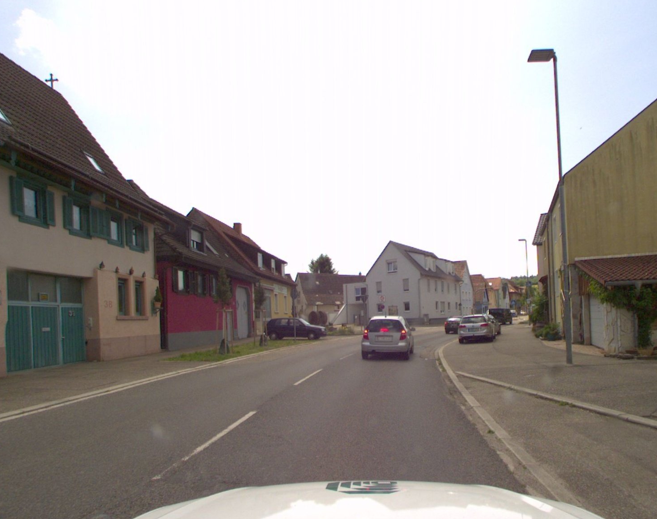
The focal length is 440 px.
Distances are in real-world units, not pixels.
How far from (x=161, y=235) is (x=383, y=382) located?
14255 mm

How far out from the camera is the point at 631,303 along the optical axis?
1178 cm

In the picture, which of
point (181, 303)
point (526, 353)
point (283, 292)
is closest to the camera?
point (526, 353)

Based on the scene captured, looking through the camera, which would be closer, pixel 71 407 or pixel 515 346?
pixel 71 407

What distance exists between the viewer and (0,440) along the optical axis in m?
5.65

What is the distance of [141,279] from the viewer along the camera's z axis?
18.8 meters

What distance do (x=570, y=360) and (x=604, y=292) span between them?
2754mm

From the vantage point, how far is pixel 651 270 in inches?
491

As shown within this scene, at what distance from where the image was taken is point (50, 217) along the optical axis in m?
14.3

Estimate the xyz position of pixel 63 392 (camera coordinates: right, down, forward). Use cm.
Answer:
(-549, 278, 919)

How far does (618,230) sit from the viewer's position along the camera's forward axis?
16.8 metres

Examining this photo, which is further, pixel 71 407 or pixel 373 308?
pixel 373 308

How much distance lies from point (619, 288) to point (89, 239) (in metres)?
17.2

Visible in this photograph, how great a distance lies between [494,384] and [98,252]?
563 inches

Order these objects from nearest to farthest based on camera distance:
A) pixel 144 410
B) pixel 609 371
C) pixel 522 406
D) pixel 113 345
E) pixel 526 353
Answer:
1. pixel 522 406
2. pixel 144 410
3. pixel 609 371
4. pixel 526 353
5. pixel 113 345

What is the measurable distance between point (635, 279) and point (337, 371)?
8648mm

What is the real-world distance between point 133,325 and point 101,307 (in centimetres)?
204

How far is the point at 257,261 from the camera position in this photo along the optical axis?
3589 cm

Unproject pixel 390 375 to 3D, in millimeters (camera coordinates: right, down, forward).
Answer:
(1653, 3007, 11021)

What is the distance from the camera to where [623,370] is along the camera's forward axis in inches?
358

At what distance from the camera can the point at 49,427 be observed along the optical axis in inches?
249

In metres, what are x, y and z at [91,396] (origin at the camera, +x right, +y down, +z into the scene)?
(-4.83, 2.80, 8.99)

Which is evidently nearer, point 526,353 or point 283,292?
point 526,353
